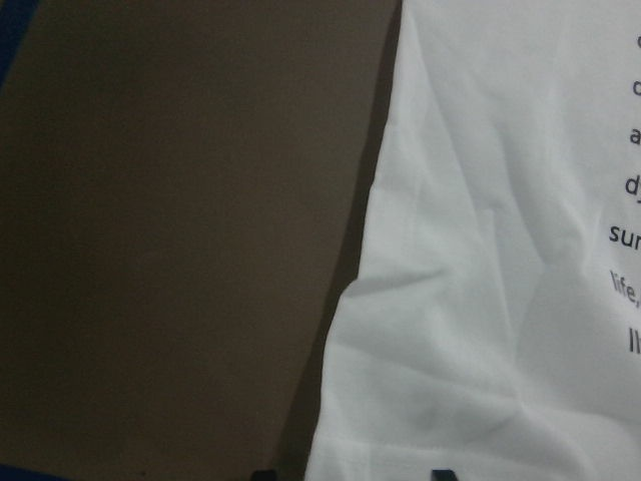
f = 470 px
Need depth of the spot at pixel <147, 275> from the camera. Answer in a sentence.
It's 152 millimetres away.
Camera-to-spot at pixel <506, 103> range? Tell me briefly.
Somewhere near 185 millimetres.
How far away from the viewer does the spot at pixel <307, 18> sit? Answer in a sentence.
Its depth is about 174 millimetres.
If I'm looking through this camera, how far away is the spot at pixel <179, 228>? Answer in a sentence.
I'd estimate 155 millimetres.
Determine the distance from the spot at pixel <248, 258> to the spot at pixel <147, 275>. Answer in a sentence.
I'd say 33 millimetres.
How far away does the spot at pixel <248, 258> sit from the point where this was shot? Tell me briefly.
Looks like 159 millimetres.
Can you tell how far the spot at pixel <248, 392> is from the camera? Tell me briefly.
Approximately 153 millimetres.
